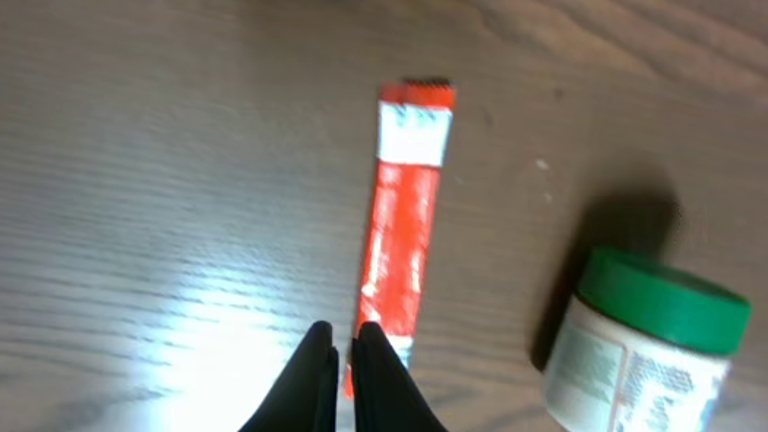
### If a scanner bar swept this photo starting at its right side, which would it pass over later, the red snack packet located at (416, 103) or the jar?
The red snack packet.

### Scanning sideways across the image, starting from which edge, right or left, would the jar turn up later?
Left.

### If paper is unrolled rightward across the image from beyond both, which of the red snack packet located at (416, 103) or the green cap located at (660, 300) vanishes under it first?
The red snack packet.

### Right or left: which direction should I push the green cap located at (660, 300) to widen its gap from the photo's centre line?
Right.

